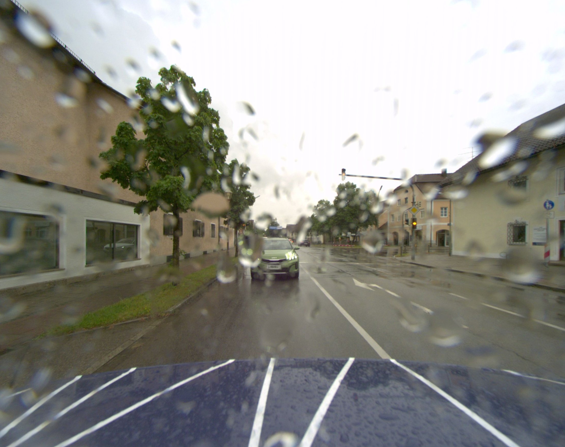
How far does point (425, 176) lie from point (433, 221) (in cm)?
1019

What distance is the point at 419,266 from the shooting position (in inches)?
562

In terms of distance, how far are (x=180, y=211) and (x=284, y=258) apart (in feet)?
12.3

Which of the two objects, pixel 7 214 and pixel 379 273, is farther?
pixel 379 273

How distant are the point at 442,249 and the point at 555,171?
25.4 meters

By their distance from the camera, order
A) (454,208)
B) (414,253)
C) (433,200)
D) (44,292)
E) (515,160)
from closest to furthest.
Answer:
(44,292)
(515,160)
(454,208)
(414,253)
(433,200)

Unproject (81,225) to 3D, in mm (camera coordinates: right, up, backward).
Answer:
(-6569, -83, -7346)

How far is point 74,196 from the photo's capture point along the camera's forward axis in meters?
7.10

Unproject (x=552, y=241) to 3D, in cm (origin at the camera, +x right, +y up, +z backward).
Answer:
(1449, -103, -1311)

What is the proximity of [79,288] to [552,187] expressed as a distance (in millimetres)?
22185

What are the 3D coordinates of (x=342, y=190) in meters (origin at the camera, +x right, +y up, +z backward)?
(12.10, 6.56, -49.04)

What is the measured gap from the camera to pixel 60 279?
21.4ft

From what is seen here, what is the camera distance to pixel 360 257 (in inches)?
766

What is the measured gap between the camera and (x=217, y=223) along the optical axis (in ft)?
73.8

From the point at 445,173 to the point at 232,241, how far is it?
40511mm

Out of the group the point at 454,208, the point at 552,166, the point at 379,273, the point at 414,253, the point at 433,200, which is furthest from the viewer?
the point at 433,200

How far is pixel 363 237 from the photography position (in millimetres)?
69187

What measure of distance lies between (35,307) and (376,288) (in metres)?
8.95

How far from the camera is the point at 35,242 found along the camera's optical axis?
8.56m

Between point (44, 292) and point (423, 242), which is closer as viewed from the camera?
point (44, 292)

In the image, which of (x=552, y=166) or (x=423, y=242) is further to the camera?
(x=423, y=242)

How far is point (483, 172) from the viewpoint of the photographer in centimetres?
1673

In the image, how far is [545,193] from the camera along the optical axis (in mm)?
13686
